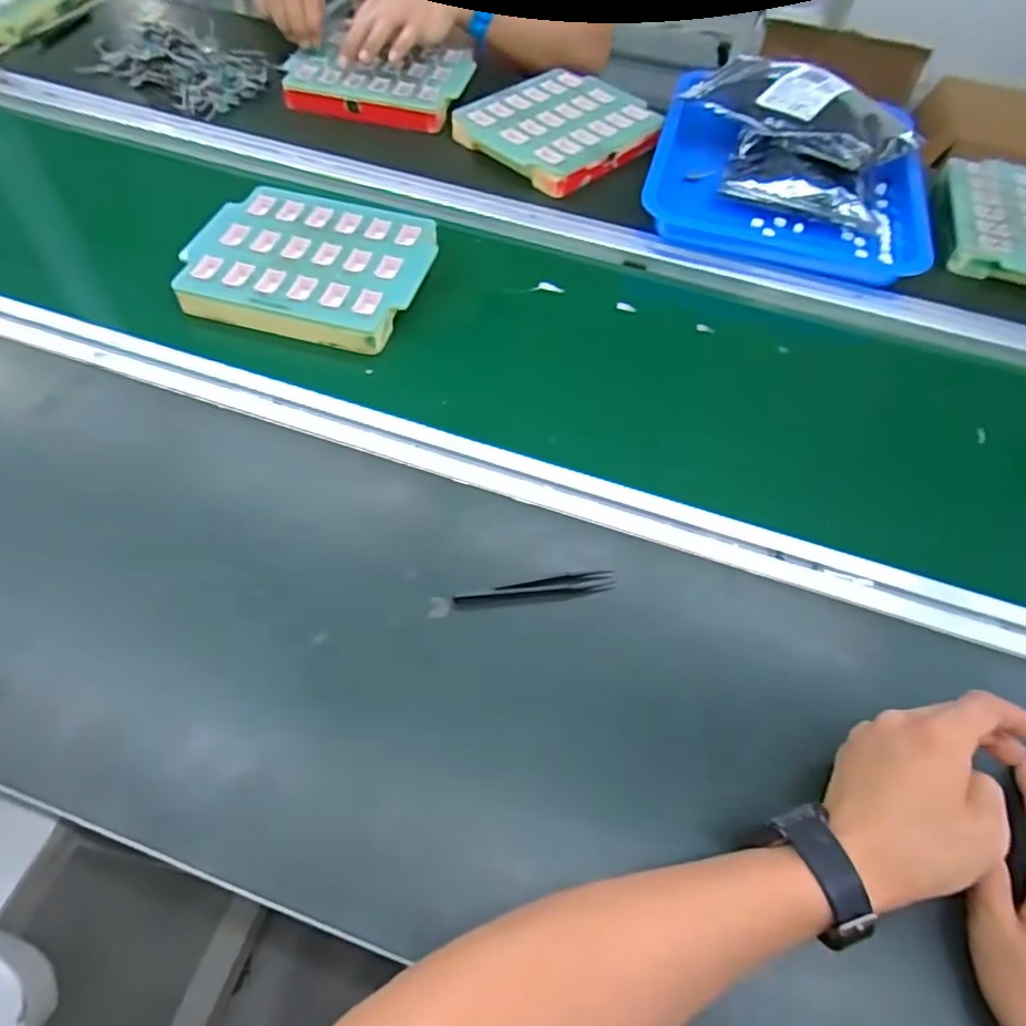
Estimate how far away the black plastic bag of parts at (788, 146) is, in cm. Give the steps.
Edges: (691, 87), (916, 150)
Real size ≈ 27.4 cm
Size in pixels = √((916 − 691)² + (150 − 87)²) = 234 px
Focal length ≈ 640 px
Distance = focal length × real size / size in pixels = 640 × 27.4 / 234 = 74.9 cm
